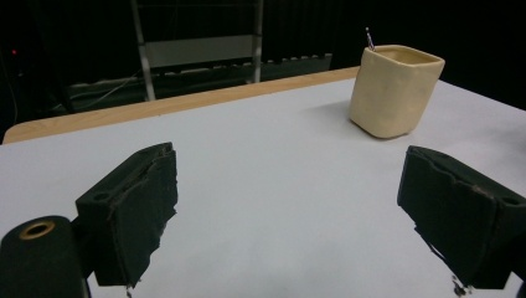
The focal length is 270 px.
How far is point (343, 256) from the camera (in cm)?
22.9
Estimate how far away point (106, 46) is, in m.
1.854
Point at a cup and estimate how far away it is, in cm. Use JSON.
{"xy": [401, 71], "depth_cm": 32.5}
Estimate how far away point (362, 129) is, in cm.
40.7
